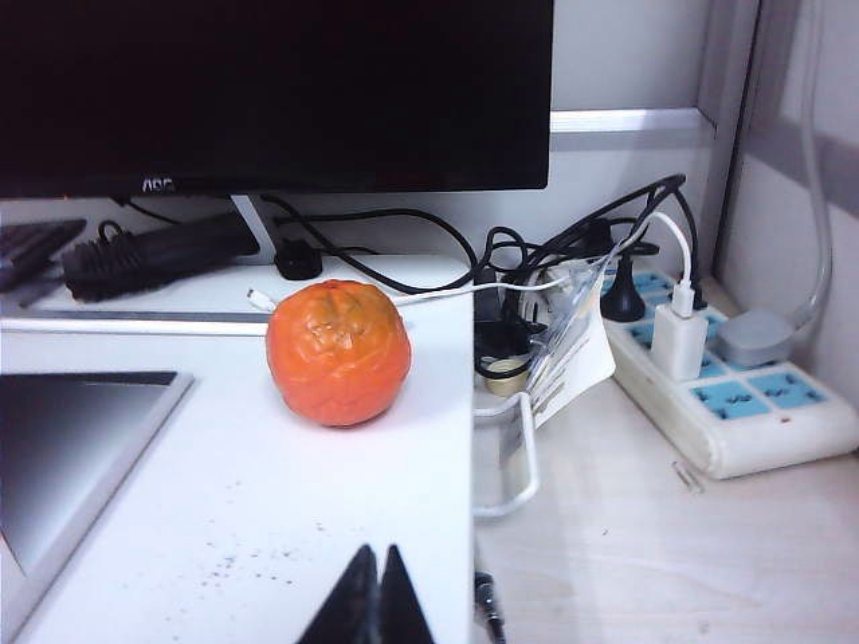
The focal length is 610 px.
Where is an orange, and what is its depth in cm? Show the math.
Location: (337, 352)
Endpoints: (306, 286), (373, 419)
Span in the image = sqrt((373 - 306)^2 + (419 - 286)^2) = 149 px
Real span ≈ 7.7 cm
Distance = focal length * real span / span in the image = 610 * 7.7 / 149 = 31.5 cm
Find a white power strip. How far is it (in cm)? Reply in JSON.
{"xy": [712, 389], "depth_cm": 38.0}
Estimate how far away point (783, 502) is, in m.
0.340
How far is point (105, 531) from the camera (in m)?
0.261
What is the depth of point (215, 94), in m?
0.406
